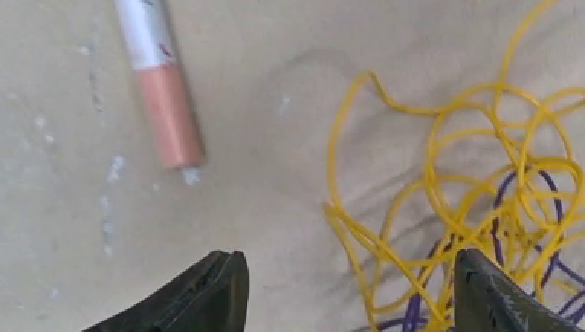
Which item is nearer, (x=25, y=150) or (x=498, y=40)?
(x=25, y=150)

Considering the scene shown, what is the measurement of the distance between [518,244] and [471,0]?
0.299 ft

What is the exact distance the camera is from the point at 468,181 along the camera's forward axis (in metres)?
0.234

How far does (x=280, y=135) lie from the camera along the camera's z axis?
21.9 cm

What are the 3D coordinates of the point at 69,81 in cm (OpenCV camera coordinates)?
(-6.6, -2.5, 20.6)

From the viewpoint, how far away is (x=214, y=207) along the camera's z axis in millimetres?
218

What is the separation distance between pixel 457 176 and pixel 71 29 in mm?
136

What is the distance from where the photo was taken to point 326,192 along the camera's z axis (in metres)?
0.224

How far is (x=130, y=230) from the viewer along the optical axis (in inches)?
8.41

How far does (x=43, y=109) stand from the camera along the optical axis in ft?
0.674

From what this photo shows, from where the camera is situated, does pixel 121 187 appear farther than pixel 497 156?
No

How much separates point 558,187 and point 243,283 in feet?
0.484

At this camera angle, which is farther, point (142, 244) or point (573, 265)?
point (573, 265)

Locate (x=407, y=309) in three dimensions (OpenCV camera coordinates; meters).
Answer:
(0.042, 0.052, 0.234)

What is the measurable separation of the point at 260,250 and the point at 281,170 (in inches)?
1.07

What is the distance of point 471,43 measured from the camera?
0.752 feet

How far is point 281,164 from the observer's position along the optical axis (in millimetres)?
221

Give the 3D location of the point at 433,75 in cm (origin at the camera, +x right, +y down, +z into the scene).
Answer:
(5.0, -3.2, 22.8)

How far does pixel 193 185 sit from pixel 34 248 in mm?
50

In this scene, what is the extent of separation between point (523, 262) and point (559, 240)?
0.055 ft

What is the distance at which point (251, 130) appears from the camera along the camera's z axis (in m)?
0.217
